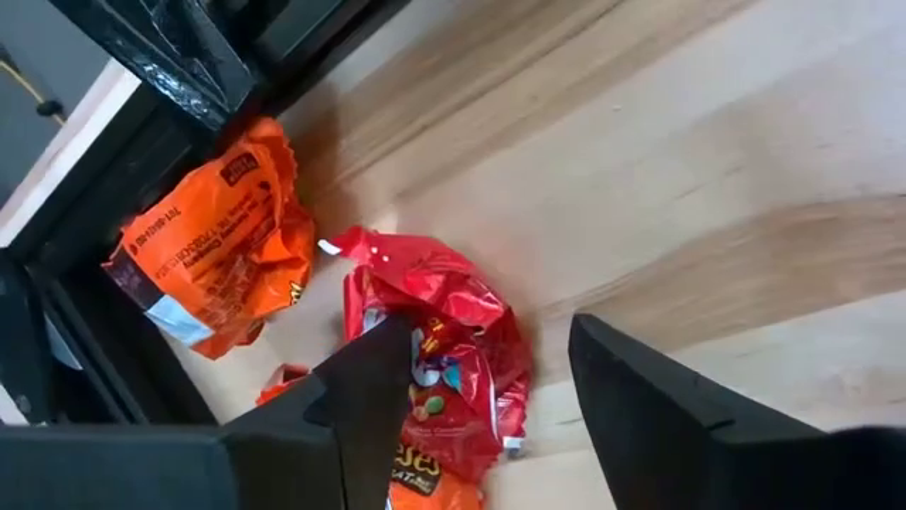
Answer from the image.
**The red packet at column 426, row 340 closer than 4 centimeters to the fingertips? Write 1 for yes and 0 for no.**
1

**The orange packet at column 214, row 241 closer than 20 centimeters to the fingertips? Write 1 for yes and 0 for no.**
1

